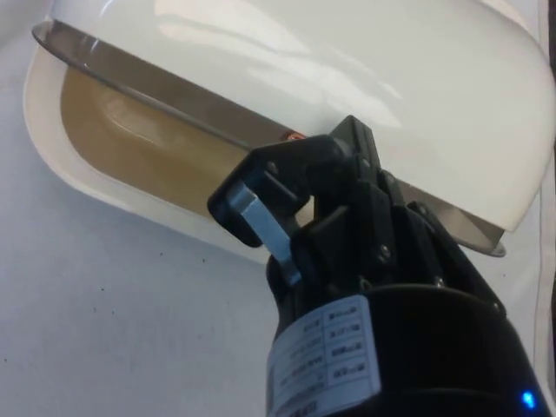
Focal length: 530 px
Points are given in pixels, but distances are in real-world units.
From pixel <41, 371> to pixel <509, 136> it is 21.0 in.
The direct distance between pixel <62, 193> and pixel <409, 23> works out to 15.0 in.
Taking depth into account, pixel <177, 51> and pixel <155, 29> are 0.5 in apart.
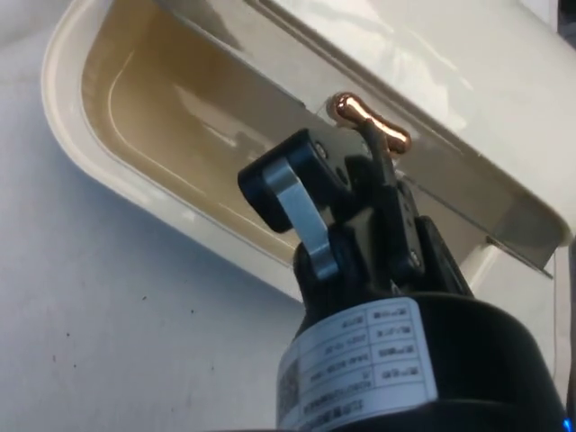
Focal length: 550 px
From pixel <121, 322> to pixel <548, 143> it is 15.1 in.
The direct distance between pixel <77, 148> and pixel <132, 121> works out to 5.4 in.
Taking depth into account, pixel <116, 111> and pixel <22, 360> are 9.3 in apart.
